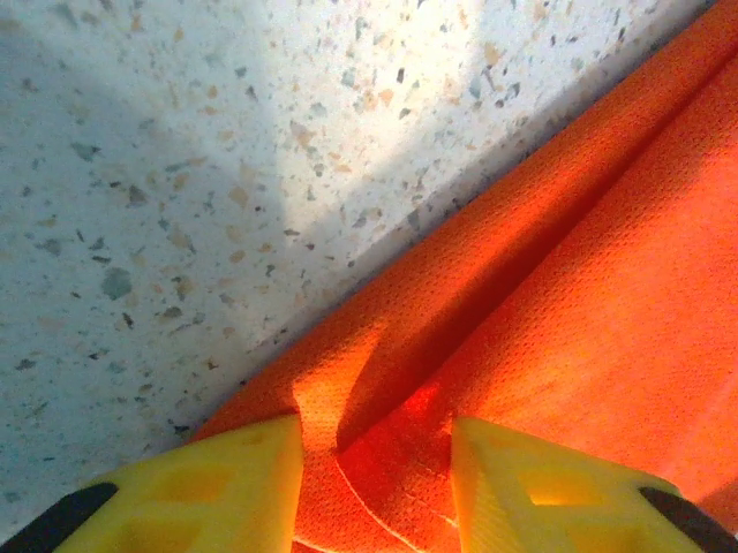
Query: What's the depth to the orange cloth at (554,265)? Measure in m.
Result: About 0.099 metres.
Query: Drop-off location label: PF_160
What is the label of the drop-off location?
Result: The drop-off location label is PF_160.
Query: Compared with the surface at (531,47), is the surface at (721,232) closer to the camera?
Result: No.
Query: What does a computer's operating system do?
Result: It manages the computer's hardware and lets other programs run on it.
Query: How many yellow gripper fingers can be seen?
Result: Two.
Query: which one is more distant the surface at (431,360) or the surface at (185,136)
Result: The surface at (431,360).
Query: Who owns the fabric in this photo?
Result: Can't tell from the photo.
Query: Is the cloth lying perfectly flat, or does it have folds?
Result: It has folds.
Query: Estimate the distance that separates the orange cloth at (554,265) and the surface at (185,136). Measure in m.
Result: About 0.078 metres.
